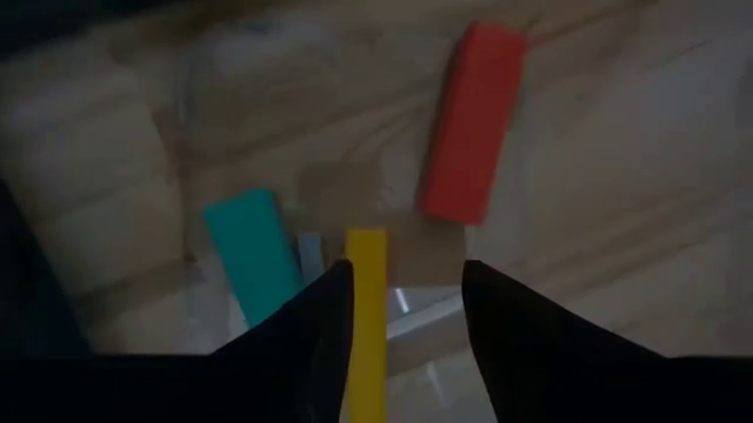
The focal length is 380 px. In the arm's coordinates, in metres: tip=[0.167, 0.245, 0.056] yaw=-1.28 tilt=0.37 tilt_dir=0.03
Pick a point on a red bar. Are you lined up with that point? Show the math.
Red bar: at (473, 123)
Where the gripper would land: (389, 260)
Error right in the image ≈ 0.031 m
Error up in the image ≈ 0.055 m
Image right, in the arm's axes = (cos(yaw), sin(yaw)) = (cos(-1.28), sin(-1.28)) = (0.287, -0.958)
Image up, in the arm's axes = (-sin(yaw), cos(yaw)) = (0.958, 0.287)
Move = error right × image right + error up × image up = 0.031 × (0.287, -0.958) + 0.055 × (0.958, 0.287) = (0.062, -0.014) m
Target = tip + move = (0.167, 0.245) + (0.062, -0.014) = (0.229, 0.231) m
Length of the move = √(0.062² + (-0.014)²) = 0.064 m
Lined up (within 0.02 m)? 0.064 ≥ 0.02, so no
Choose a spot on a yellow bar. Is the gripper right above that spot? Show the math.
Yellow bar: at (366, 317)
Where the gripper would land: (389, 260)
Error right in the image ≈ -0.012 m
Error up in the image ≈ -0.016 m
Image right, in the arm's axes = (cos(yaw), sin(yaw)) = (cos(-1.28), sin(-1.28)) = (0.287, -0.958)
Image up, in the arm's axes = (-sin(yaw), cos(yaw)) = (0.958, 0.287)
Move = error right × image right + error up × image up = -0.012 × (0.287, -0.958) + (-0.016) × (0.958, 0.287) = (-0.019, 0.007) m
Target = tip + move = (0.167, 0.245) + (-0.019, 0.007) = (0.148, 0.252) m
Length of the move = √((-0.019)² + 0.007²) = 0.02025 m
Lined up (within 0.02 m)? 0.02025 ≥ 0.02, so no
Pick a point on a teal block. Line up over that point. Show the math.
Teal block: at (251, 255)
Where the gripper would land: (389, 260)
Error right in the image ≈ -0.055 m
Error up in the image ≈ 0.004 m
Image right, in the arm's axes = (cos(yaw), sin(yaw)) = (cos(-1.28), sin(-1.28)) = (0.287, -0.958)
Image up, in the arm's axes = (-sin(yaw), cos(yaw)) = (0.958, 0.287)
Move = error right × image right + error up × image up = -0.055 × (0.287, -0.958) + 0.004 × (0.958, 0.287) = (-0.012, 0.054) m
Target = tip + move = (0.167, 0.245) + (-0.012, 0.054) = (0.155, 0.299) m
Length of the move = √((-0.012)² + 0.054²) = 0.055 m
Lined up already (within 0.02 m)? 0.055 ≥ 0.02, so no
